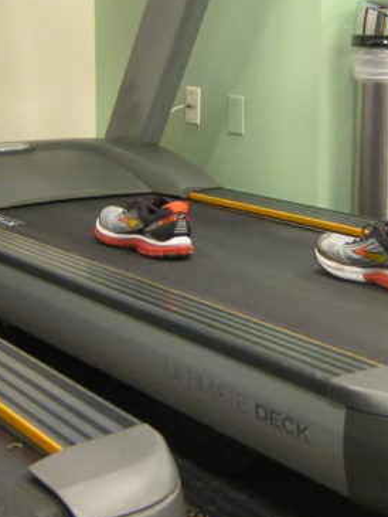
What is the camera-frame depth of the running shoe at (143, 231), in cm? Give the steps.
Opposite edges: (94, 228), (191, 228)
Physical size across the view ≈ 21.9 cm
Apparent size = 191 − 94 = 97 px
Focal length ≈ 920 px
Distance from the camera = focal length × physical size ÷ apparent size = 920 × 21.9 ÷ 97 = 207.7 cm
